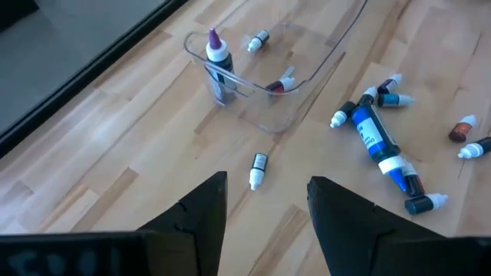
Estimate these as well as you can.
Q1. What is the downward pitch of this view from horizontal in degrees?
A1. 60 deg.

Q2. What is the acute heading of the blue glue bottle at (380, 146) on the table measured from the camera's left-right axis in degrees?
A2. 75 deg.

